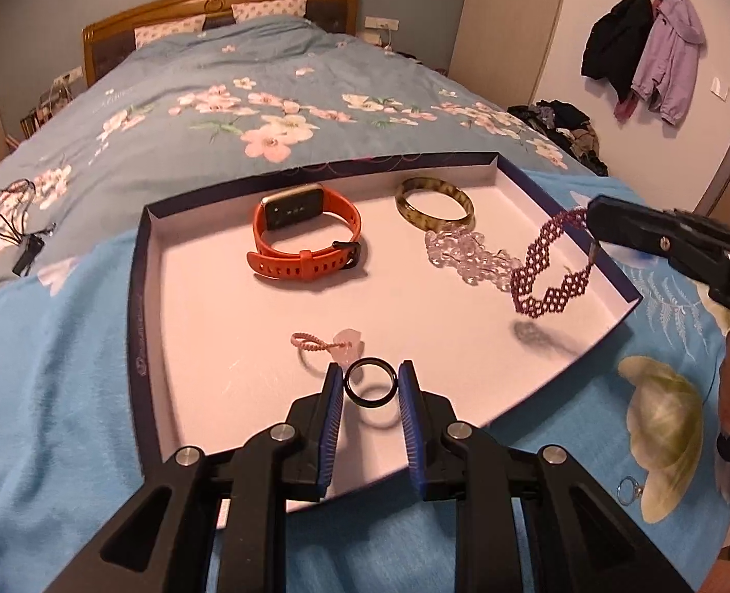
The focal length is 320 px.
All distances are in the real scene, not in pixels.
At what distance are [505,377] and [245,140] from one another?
0.411 metres

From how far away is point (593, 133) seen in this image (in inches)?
45.52

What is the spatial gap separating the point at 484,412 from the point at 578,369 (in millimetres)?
77

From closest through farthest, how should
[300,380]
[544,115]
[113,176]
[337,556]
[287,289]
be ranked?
[337,556] < [300,380] < [287,289] < [113,176] < [544,115]

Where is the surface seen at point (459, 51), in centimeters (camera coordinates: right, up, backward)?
(73.2, 190.3, -184.0)

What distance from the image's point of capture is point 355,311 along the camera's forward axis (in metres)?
0.168

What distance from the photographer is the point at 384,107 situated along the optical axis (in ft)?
2.139

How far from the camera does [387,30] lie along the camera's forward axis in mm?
1655

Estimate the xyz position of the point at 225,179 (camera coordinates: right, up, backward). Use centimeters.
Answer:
(-16.5, 13.7, -33.1)

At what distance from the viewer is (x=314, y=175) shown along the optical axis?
20.4cm

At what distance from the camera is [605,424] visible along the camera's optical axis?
0.137 meters

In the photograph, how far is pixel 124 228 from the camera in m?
0.270

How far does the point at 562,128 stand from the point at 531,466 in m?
1.711

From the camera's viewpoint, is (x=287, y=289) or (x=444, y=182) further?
(x=444, y=182)

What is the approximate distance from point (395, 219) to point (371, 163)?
4.6cm

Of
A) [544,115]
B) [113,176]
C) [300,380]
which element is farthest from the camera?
[544,115]

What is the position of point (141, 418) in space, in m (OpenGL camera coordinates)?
(-0.086, -0.047, -0.092)

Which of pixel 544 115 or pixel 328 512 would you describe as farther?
pixel 544 115

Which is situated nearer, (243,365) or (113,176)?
(243,365)

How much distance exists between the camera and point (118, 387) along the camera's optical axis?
119 millimetres

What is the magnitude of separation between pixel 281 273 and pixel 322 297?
0.085 feet

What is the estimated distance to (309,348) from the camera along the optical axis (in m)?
0.148

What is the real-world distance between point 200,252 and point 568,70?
199.9 centimetres
